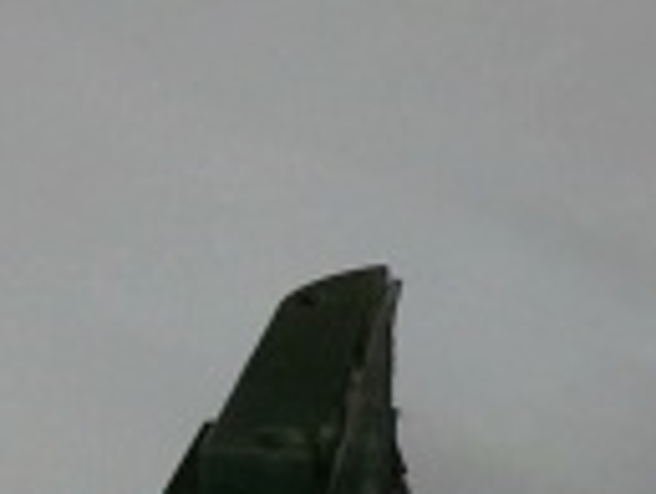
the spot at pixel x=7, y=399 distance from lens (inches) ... 6.8
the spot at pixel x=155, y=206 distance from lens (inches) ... 7.7
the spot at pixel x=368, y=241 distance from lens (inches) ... 7.1
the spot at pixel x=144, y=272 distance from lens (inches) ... 7.3
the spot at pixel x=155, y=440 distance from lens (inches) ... 6.4
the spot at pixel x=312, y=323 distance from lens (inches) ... 3.5
